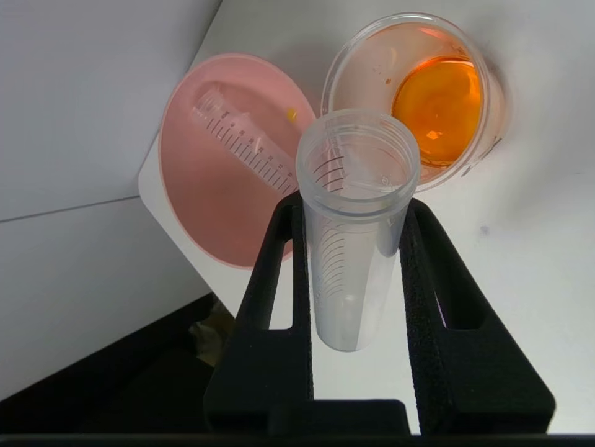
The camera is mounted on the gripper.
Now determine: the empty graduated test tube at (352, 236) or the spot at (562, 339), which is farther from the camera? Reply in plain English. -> The spot at (562, 339), by depth.
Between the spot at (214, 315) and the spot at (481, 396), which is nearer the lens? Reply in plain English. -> The spot at (481, 396).
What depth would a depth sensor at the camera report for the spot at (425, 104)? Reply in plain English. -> 27.2 cm.
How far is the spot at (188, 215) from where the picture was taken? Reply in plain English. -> Somewhere near 32.5 cm.
